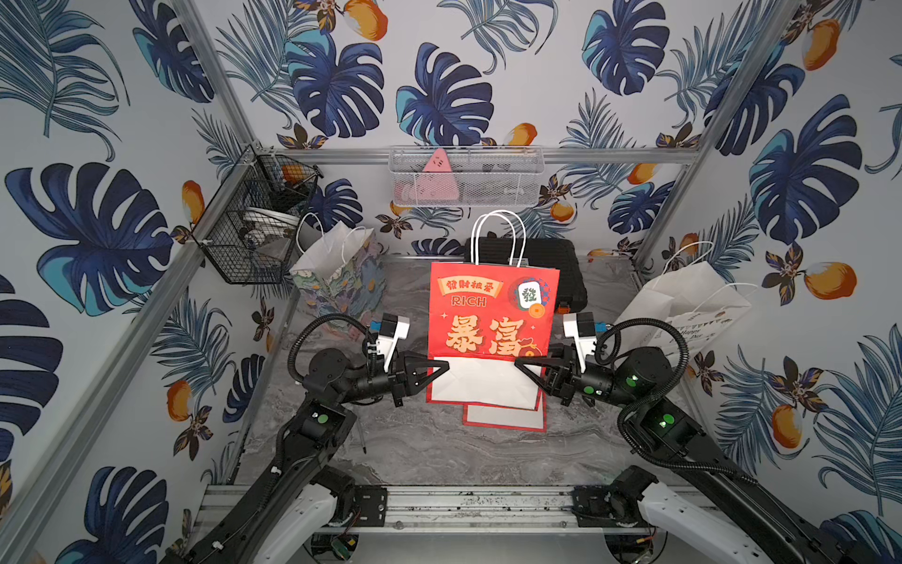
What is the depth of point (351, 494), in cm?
67.7
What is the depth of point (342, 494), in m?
0.656
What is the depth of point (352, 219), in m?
1.167
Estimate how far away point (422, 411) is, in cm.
90.1
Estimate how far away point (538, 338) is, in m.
0.603
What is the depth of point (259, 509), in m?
0.453
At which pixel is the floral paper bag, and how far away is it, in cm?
(342, 266), 85.7 cm
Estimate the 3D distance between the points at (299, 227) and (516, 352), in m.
0.587
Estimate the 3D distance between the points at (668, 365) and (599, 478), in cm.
43.8
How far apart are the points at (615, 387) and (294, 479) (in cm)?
49.9
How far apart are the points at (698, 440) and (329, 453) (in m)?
0.553
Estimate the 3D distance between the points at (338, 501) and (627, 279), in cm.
106.4
